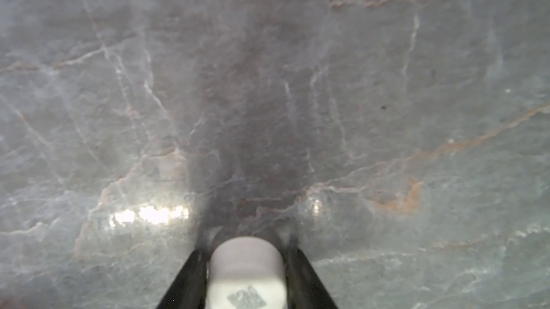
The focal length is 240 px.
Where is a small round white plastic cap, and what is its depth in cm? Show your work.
Location: (246, 283)
Opposite edges: (207, 282), (285, 282)
Apparent size = 285 - 207 = 78 px
True size ≈ 2.7 cm
Depth = focal length * true size / apparent size = 240 * 2.7 / 78 = 8.3 cm
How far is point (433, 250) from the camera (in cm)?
9.1
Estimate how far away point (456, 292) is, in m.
0.098
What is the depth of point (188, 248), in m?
0.091
